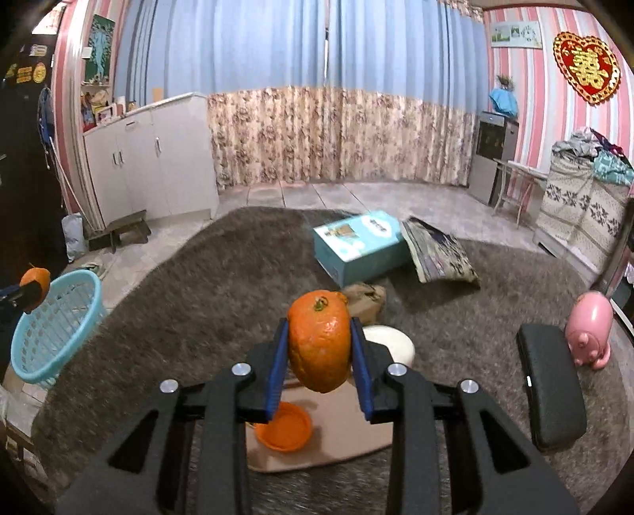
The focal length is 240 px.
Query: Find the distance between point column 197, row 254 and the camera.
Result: Roughly 329 millimetres from the viewpoint.
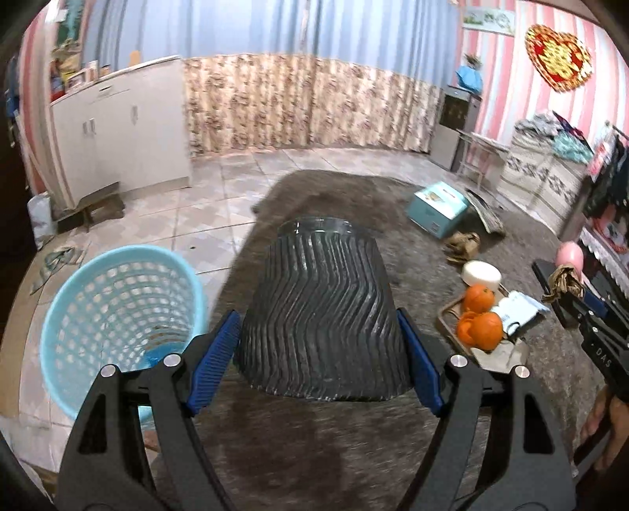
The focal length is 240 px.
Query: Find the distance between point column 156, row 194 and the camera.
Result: Roughly 1400 millimetres from the viewpoint.
